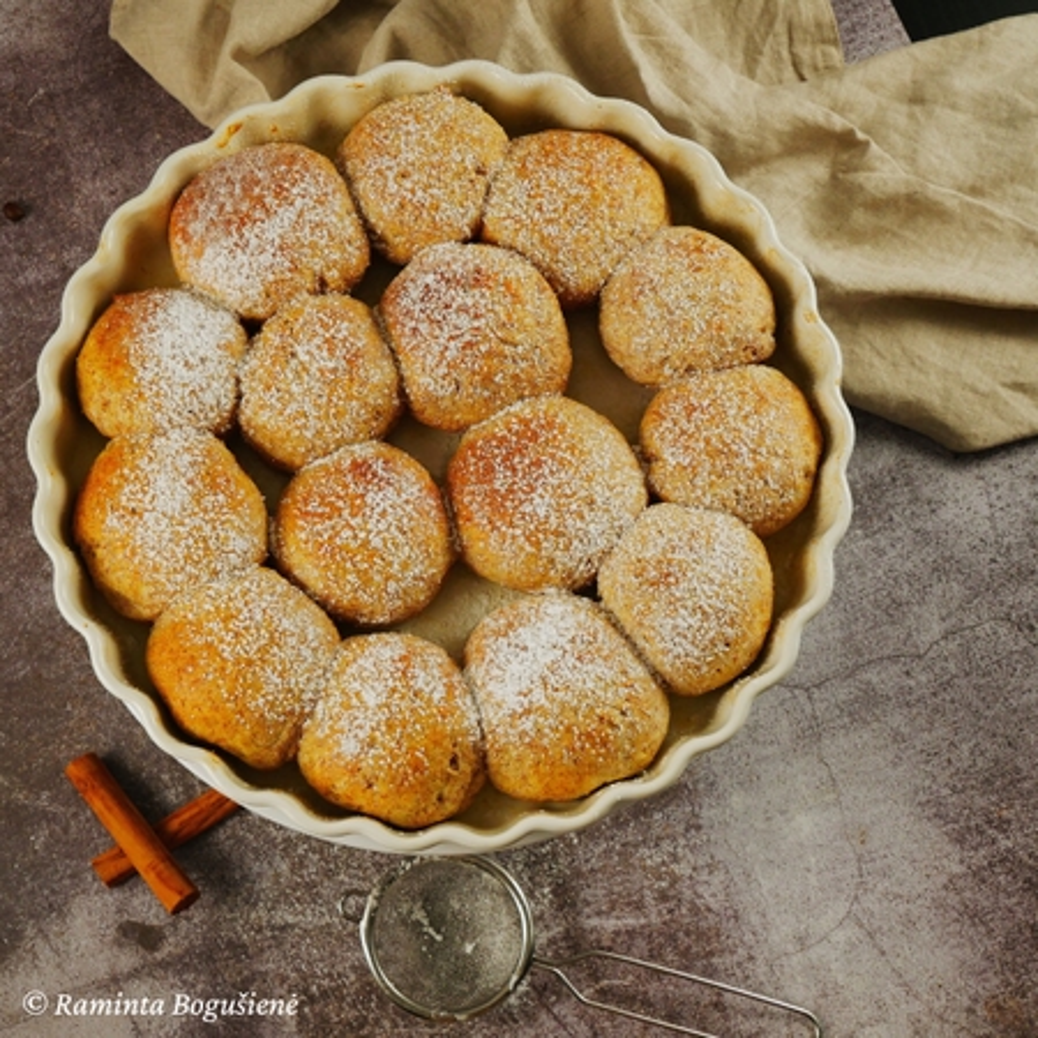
Q1. I'm wondering whether the cinnamon stick at pixel x=132, y=833 is less wide than 3 centimetres.
A1. yes

Q2. Based on this photo, what's the distance between the baked bun at pixel x=561, y=697 and the fluted ceramic dish rim at pixel x=319, y=130? Give it in centimeters.
A2. 24.5

Q3. Quick check: width of the baked bun at pixel x=561, y=697? Give it in centimeters.
A3. 7.1

Q4. From this vantage point, how far off is the cinnamon stick at pixel x=132, y=833? Give it in centimeters.
A4. 70.1

Q5. open gripper how much for the sieve mesh screen at pixel x=448, y=937? Give it in centimeters.
A5. 6.6

